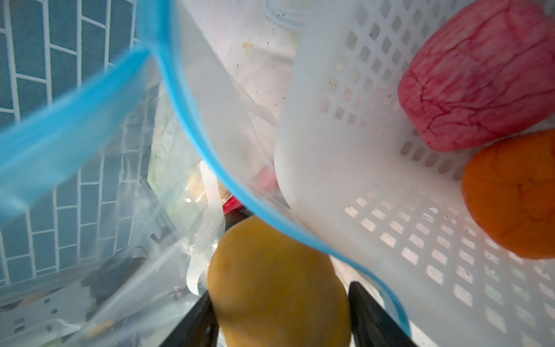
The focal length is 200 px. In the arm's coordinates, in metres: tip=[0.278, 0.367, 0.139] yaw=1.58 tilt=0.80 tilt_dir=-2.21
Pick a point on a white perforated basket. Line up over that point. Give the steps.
White perforated basket: at (371, 189)
Where the gripper would land: (280, 293)
Offset right in the picture ≈ 0.025 m
Offset up in the picture ≈ 0.045 m
Picture right, in the arm's axes = (cos(yaw), sin(yaw)) = (cos(1.58), sin(1.58)) = (-0.009, 1.000)
Picture up, in the arm's axes = (-sin(yaw), cos(yaw)) = (-1.000, -0.009)
Move = offset right × picture right + offset up × picture up = 0.025 × (-0.009, 1.000) + 0.045 × (-1.000, -0.009) = (-0.045, 0.025) m
Goal = tip + move = (0.278, 0.367) + (-0.045, 0.025) = (0.233, 0.392) m
Length of the move = √((-0.045)² + 0.025²) = 0.051 m
Already lined up (within 0.02 m)? 0.051 ≥ 0.02, so no
